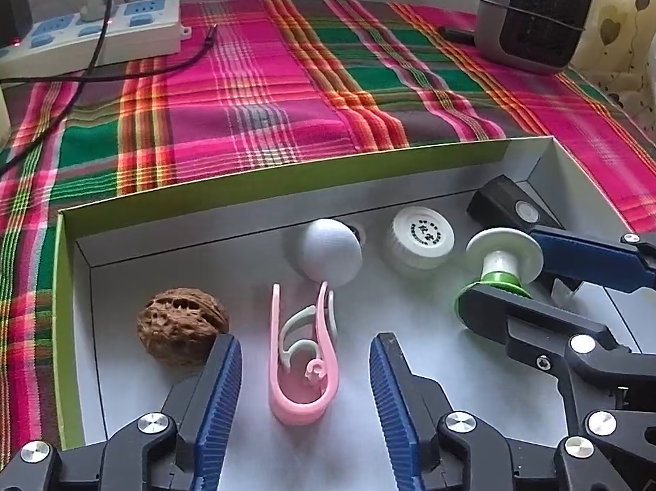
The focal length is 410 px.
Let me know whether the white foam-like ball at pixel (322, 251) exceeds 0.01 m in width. yep
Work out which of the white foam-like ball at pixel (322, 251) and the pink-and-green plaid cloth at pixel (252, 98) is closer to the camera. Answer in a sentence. Measured from the camera, the closer of the white foam-like ball at pixel (322, 251) and the pink-and-green plaid cloth at pixel (252, 98) is the white foam-like ball.
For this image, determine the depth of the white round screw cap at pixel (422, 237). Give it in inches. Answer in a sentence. From the lens, the white round screw cap at pixel (422, 237) is about 6.1 in away.
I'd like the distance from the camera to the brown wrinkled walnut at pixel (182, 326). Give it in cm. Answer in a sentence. The distance from the camera to the brown wrinkled walnut at pixel (182, 326) is 11.7 cm.
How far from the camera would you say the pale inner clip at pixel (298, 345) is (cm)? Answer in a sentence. The camera sees the pale inner clip at pixel (298, 345) at a depth of 12.7 cm.
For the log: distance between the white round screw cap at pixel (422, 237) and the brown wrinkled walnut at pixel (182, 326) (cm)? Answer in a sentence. Between the white round screw cap at pixel (422, 237) and the brown wrinkled walnut at pixel (182, 326), the distance is 9.5 cm.
